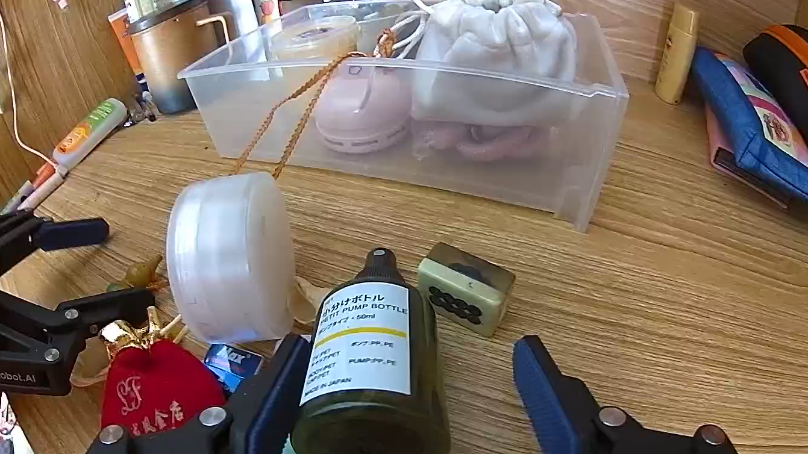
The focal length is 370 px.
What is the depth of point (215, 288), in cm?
10.5
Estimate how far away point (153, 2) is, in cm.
27.6
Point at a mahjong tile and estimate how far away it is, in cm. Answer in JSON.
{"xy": [467, 296], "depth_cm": 12.9}
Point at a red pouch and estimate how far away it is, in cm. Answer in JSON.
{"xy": [157, 398], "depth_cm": 10.2}
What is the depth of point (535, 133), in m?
0.150
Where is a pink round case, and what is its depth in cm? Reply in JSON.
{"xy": [365, 115], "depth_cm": 17.7}
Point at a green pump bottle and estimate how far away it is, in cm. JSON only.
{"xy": [377, 374], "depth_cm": 8.4}
